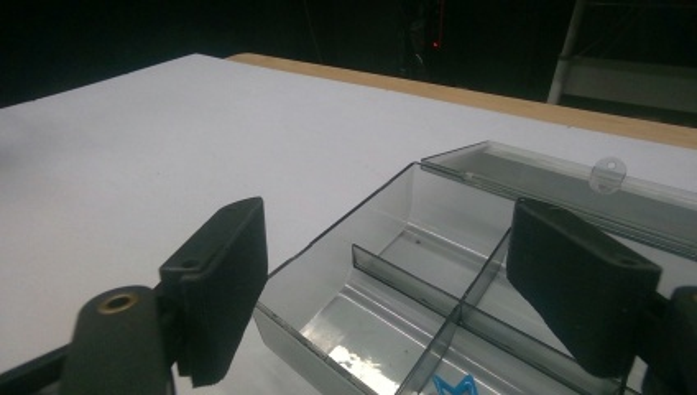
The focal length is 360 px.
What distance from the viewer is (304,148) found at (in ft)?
1.08

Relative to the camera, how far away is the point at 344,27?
1.68 m

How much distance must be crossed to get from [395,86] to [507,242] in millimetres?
359

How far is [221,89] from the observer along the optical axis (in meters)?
0.48

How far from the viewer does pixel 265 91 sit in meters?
0.47

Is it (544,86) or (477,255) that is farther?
(544,86)

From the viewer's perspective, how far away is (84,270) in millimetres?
215

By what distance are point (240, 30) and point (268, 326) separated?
4.210ft

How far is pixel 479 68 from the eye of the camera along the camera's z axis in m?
1.90

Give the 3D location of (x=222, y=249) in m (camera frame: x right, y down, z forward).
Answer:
(-0.025, 0.010, 0.070)

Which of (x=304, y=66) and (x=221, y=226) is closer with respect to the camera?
(x=221, y=226)

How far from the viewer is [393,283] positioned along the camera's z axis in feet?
0.59

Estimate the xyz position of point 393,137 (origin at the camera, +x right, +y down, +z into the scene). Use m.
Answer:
(0.043, -0.056, 0.337)

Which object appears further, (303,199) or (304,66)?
(304,66)

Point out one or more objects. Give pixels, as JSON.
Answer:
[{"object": "box", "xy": [428, 280]}]

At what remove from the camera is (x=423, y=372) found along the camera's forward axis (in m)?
0.14

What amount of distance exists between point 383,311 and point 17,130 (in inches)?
18.68

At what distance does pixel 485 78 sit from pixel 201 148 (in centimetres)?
186.6
